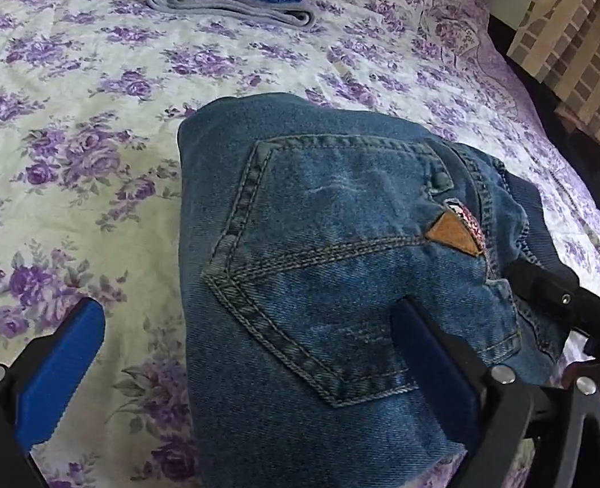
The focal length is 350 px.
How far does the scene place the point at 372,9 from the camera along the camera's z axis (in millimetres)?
598

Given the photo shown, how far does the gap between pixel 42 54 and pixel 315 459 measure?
34.1cm

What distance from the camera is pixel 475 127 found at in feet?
1.399

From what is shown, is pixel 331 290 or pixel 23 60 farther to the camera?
pixel 23 60

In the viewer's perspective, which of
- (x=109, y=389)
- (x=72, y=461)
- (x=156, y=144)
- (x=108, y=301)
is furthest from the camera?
(x=156, y=144)

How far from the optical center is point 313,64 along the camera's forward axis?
1.133 feet

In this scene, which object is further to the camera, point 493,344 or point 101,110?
point 101,110

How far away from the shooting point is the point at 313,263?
0.350ft

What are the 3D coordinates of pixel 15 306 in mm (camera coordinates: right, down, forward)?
(-118, 31, 110)

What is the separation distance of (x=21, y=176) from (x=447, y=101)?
515 mm

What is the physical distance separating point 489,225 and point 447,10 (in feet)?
2.526

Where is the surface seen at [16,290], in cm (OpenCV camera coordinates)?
(-12.1, 2.5, 11.4)

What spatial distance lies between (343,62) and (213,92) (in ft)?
0.704

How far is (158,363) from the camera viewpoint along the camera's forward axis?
12.4 centimetres

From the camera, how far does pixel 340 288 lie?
103 mm

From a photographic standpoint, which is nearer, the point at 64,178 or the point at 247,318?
the point at 247,318

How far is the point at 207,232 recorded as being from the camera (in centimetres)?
12.0

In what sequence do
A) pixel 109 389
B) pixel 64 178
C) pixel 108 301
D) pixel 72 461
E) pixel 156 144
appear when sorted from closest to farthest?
pixel 72 461 < pixel 109 389 < pixel 108 301 < pixel 64 178 < pixel 156 144

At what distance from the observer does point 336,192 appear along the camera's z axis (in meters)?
0.123

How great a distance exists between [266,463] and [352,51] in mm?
477

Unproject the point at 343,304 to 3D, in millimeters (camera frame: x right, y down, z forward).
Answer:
(13, 18, 101)

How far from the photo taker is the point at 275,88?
0.916 feet

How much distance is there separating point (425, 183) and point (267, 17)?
1.268 feet
